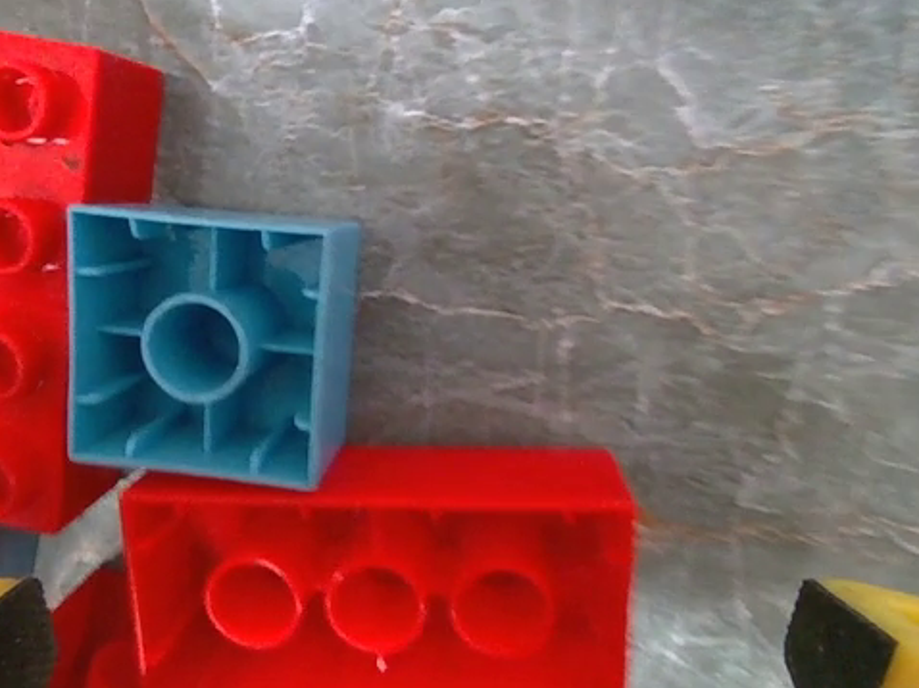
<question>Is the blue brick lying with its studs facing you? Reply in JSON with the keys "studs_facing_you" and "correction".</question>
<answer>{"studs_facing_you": false, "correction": "The blue brick is upside down, with its hollow underside facing you."}</answer>
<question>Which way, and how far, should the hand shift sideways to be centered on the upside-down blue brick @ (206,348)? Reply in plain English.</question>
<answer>It's 27mm to the left.</answer>
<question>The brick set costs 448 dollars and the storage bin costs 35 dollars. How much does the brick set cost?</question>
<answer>448 dollars</answer>
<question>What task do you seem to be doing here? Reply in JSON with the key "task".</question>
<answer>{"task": "picking up or sorting toy building bricks"}</answer>
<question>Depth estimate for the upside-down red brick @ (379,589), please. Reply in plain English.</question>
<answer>Approximately 98mm.</answer>
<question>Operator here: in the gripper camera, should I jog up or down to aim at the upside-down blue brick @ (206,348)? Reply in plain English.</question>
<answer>Head up to aim at the upside-down blue brick @ (206,348).</answer>
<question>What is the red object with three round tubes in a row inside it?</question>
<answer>It is a red toy building brick turned upside down.</answer>
